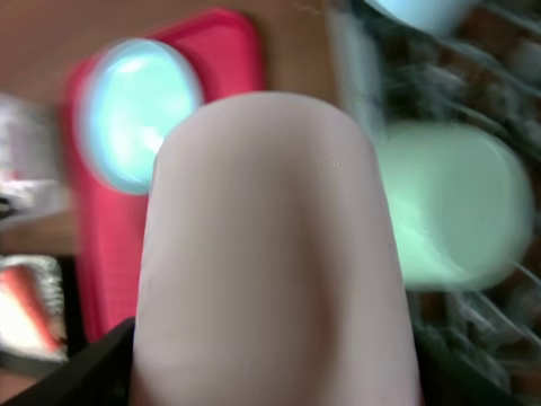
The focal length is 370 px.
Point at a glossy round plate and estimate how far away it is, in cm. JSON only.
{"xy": [143, 95], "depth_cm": 45.5}
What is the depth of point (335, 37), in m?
0.354
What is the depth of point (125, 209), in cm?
48.4
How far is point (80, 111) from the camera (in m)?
0.507
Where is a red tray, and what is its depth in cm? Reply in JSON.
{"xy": [214, 38], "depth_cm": 41.0}
